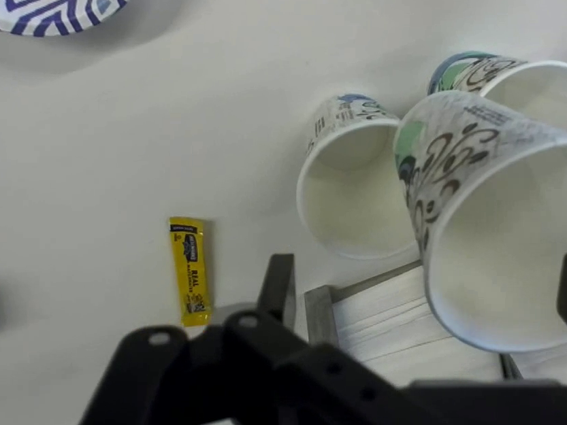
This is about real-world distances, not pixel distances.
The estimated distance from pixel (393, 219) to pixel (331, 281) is 14.3 centimetres.
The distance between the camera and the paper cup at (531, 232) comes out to 20.3 centimetres.
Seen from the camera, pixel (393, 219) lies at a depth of 32.3 centimetres.
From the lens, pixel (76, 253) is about 42.8 centimetres away.
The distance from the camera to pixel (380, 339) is 38.5 centimetres.
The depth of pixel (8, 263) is 43.0 centimetres.
